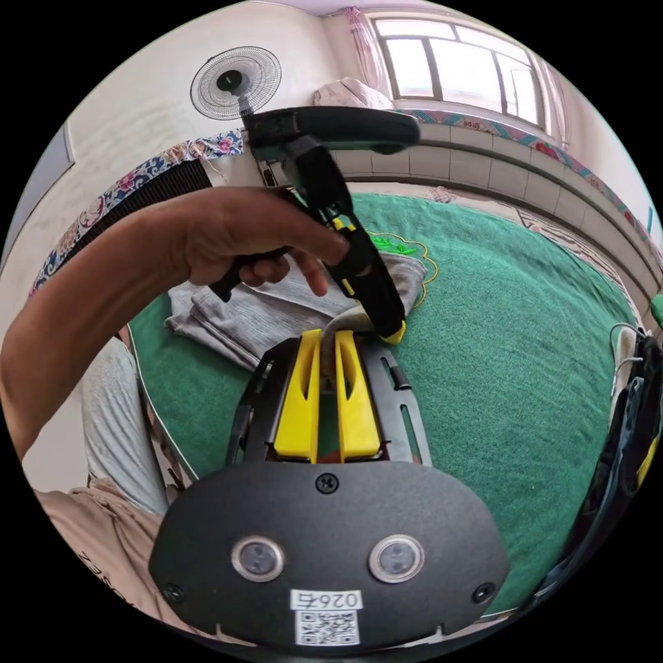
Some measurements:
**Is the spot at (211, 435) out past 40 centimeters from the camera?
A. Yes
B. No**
B.

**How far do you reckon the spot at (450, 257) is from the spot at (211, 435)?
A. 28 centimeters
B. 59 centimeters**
B.

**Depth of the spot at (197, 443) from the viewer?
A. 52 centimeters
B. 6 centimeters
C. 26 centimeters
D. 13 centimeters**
C.

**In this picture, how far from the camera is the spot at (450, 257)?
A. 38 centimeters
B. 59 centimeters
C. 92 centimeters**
A.

